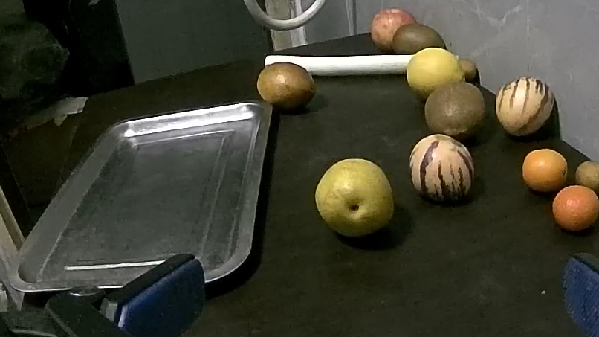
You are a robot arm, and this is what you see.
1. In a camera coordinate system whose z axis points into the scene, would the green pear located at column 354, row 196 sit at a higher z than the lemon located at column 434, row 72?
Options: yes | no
no
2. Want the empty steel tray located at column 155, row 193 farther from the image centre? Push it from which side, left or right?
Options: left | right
right
